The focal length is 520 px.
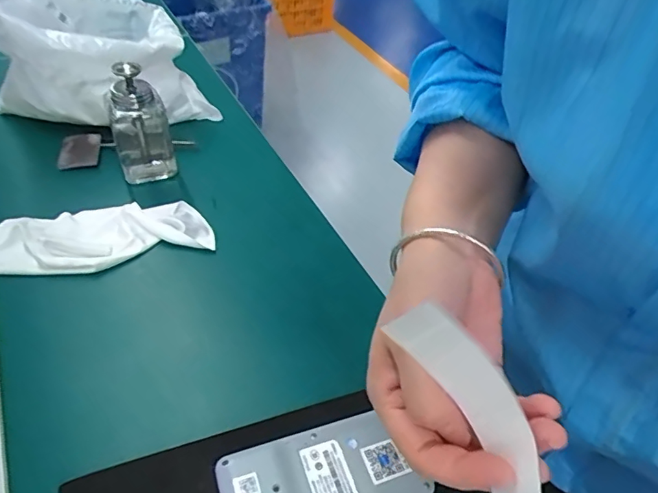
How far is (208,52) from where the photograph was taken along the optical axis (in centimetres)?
125.4

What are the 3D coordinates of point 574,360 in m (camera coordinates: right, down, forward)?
(0.143, 0.066, 0.298)

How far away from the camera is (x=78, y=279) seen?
0.440 m

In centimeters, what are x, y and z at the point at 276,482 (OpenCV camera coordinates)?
(-3.0, 13.7, 30.0)

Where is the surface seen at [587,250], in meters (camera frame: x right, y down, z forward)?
(0.109, 0.001, 0.216)

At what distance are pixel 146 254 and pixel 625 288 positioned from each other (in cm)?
38.0

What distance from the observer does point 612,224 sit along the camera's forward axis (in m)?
0.198

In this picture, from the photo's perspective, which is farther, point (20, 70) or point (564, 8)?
point (20, 70)

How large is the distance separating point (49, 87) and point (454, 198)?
1.404 ft

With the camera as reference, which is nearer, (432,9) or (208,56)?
(432,9)

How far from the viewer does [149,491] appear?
30.9 centimetres

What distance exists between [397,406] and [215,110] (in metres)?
0.479

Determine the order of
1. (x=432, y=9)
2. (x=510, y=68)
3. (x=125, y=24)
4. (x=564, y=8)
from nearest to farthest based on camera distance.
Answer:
(x=564, y=8) → (x=510, y=68) → (x=432, y=9) → (x=125, y=24)

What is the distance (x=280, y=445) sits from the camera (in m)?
0.320

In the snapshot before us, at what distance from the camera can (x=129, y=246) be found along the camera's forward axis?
0.457m

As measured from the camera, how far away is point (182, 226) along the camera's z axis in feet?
1.557

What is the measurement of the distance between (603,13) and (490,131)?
0.132 meters

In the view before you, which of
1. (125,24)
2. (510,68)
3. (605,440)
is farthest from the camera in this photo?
(125,24)

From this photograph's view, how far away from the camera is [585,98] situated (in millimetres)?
202

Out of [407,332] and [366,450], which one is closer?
[407,332]

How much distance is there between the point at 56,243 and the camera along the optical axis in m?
0.436

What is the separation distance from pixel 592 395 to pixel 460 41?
23.1 cm

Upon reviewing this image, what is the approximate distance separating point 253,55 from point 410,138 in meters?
1.095
